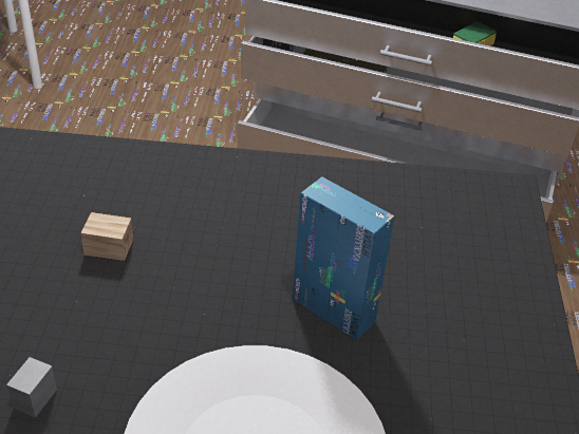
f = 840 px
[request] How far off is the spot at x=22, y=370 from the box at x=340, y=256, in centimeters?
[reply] Straight line: 35.1cm.
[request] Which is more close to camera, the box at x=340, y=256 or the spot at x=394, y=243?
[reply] Looks like the box at x=340, y=256.
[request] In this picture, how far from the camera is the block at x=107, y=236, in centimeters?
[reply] 101.5cm, roughly.
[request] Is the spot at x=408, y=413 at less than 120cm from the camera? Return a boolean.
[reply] True
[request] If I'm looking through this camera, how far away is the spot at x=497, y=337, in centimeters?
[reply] It's 97.7cm away.
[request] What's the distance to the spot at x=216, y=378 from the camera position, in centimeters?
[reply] Approximately 89.8cm.
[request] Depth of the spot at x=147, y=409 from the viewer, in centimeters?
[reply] It's about 85.9cm away.
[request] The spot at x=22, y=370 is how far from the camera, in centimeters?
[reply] Approximately 85.7cm.
